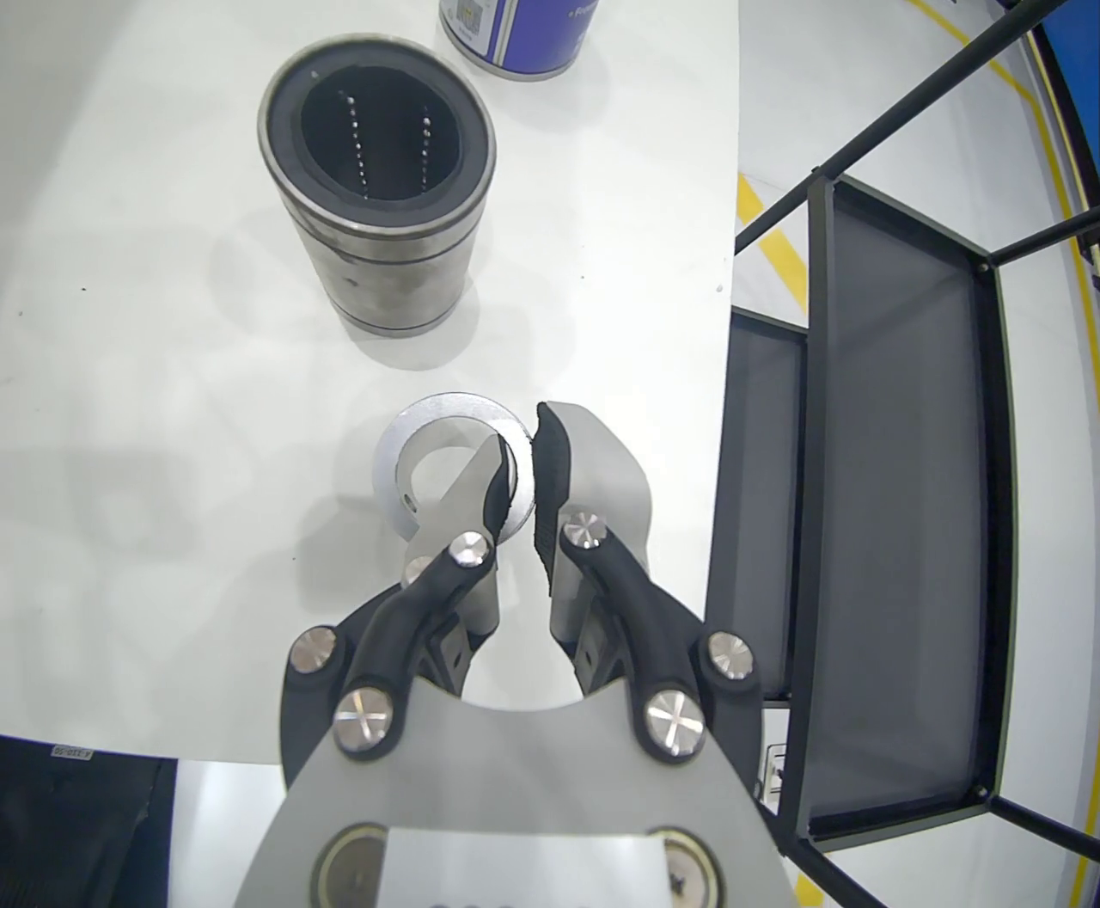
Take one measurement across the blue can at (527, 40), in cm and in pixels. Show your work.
Physical size ≈ 5.6 cm
Endpoints: (449, 40), (583, 40)
Size in pixels = 583 − 449 = 134 px
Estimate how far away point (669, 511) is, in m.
0.176
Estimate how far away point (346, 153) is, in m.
0.108
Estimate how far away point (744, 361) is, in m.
0.830
